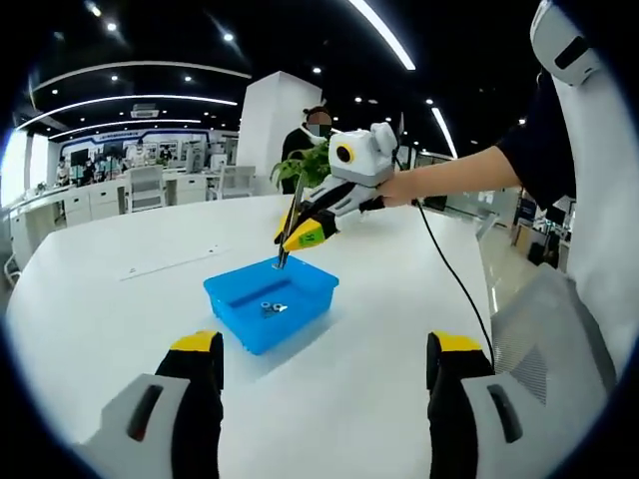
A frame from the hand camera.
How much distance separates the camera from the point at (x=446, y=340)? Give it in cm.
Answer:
8.6cm.
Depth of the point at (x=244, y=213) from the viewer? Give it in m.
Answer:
0.816m.
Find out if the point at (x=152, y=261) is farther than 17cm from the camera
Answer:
Yep.
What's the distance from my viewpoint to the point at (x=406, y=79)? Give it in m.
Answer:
2.582m.
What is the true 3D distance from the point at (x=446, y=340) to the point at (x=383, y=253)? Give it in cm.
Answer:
50.8cm.
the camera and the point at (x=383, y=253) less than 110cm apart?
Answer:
Yep.
